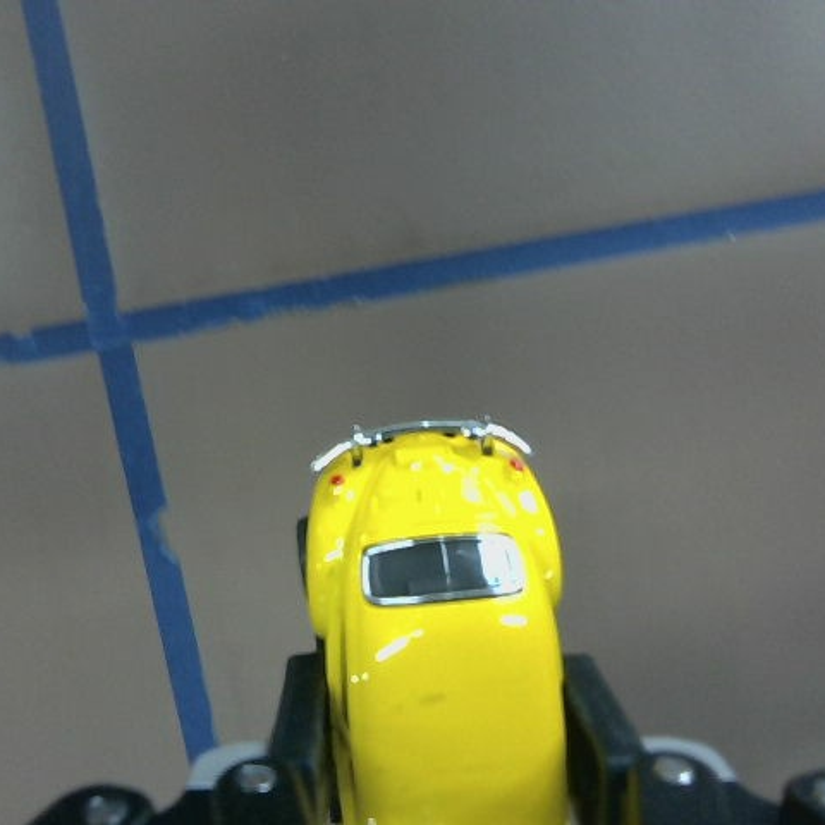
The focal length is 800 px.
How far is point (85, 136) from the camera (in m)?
0.227
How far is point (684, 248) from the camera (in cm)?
24.2
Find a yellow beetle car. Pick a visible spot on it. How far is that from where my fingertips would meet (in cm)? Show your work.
Where the fingertips would meet: pixel (440, 700), depth ≈ 16.0 cm
Yellow beetle car: pixel (433, 549), depth ≈ 13.2 cm
Forward = object depth - fingertip depth = 13.2 - 16.0 = -2.8 cm
Right of the fingertips ≈ -0.3 cm
Down from the fingertips ≈ -3.5 cm
Total distance = √(forward² + right² + down²) = √((-2.8)² + (-0.3)² + (-3.5)²) = 4.5 cm
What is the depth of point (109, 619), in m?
0.235
